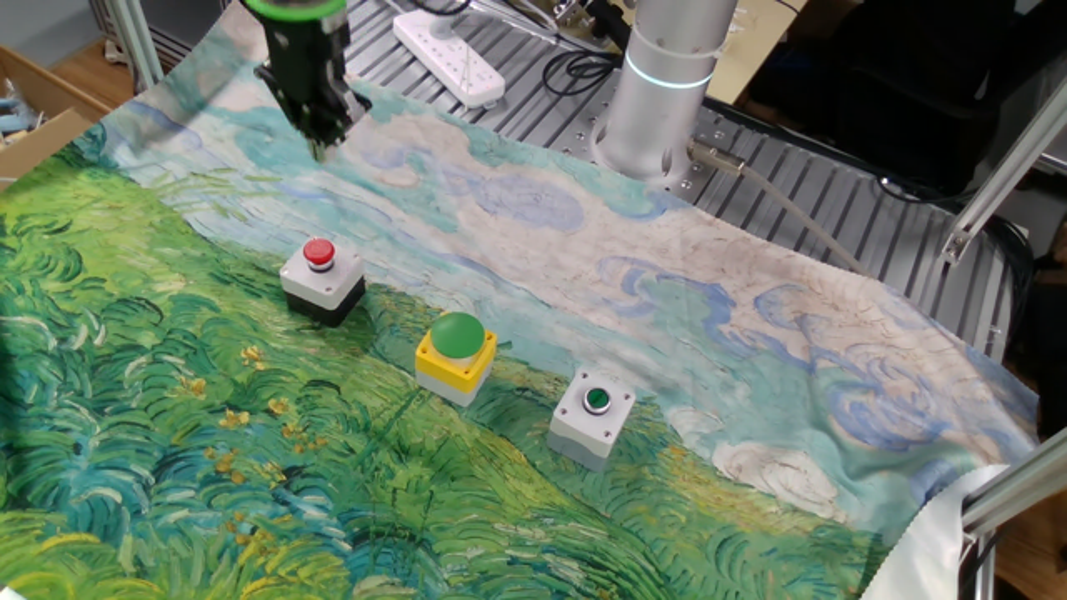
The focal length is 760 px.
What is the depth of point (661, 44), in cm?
97.8
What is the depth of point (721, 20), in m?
0.951
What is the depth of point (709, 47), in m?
0.979
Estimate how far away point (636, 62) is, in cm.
102.8
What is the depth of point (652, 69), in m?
1.010
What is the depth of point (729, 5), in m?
0.938
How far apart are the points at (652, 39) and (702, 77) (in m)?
0.093
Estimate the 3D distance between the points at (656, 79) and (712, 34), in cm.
9.3
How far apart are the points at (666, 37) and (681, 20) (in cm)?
3.1
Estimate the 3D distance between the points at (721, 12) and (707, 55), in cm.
6.4
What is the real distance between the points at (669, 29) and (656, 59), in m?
0.048
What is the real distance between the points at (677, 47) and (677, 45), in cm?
0.2
